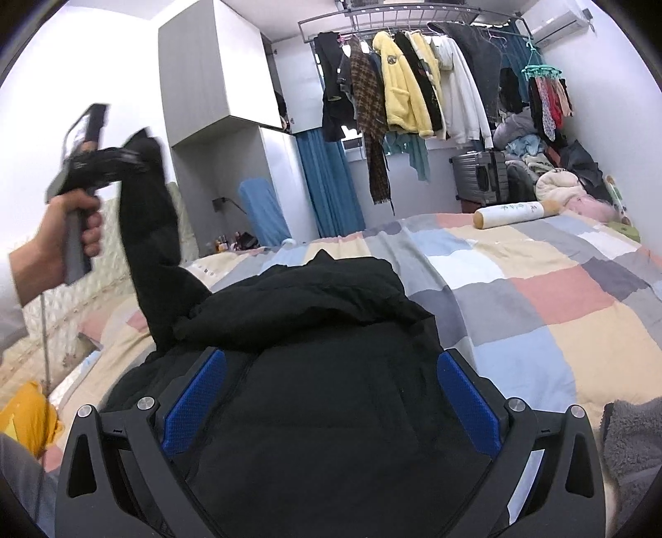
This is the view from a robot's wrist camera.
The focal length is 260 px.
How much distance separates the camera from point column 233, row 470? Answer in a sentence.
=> That's 16.6 cm.
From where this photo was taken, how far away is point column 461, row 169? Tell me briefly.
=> 178.0 cm, roughly.
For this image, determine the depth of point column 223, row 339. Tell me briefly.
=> 37.8 cm, roughly.
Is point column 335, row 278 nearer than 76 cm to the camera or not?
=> Yep
